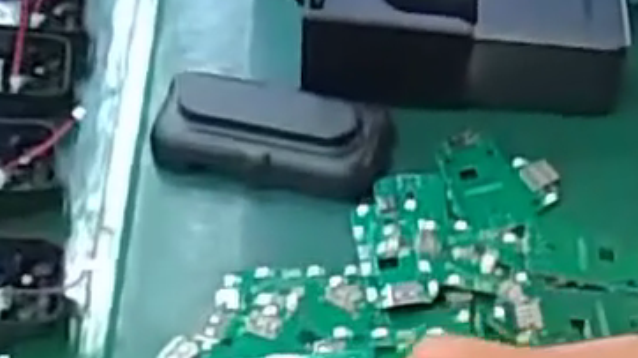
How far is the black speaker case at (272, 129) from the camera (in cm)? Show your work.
Endpoints: (156, 115), (391, 158)
True size ≈ 11.0 cm
Size in pixels = √((391 - 156)² + (158 - 115)²) = 239 px
Focal length ≈ 1110 px
Distance from the camera = focal length · true size / size in pixels = 1110 · 11.0 / 239 = 51.1 cm
